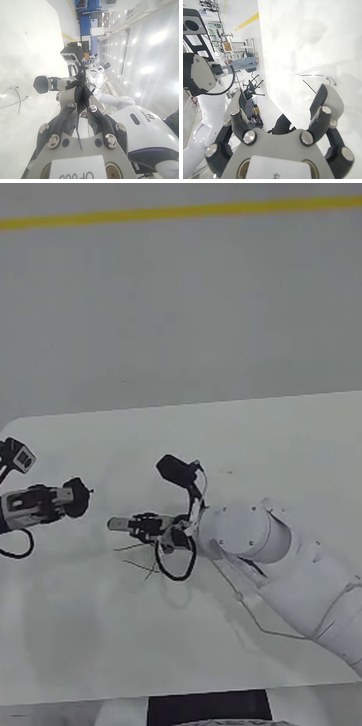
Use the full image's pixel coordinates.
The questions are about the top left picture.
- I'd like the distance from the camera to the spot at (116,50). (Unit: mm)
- 6131 mm
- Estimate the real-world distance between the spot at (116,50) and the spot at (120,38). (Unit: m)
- 0.819 m
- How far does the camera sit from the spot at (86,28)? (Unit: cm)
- 500.3 cm
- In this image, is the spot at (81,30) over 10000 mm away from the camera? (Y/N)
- N
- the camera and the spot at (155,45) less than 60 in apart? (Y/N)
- N
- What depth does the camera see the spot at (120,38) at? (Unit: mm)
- 5641 mm
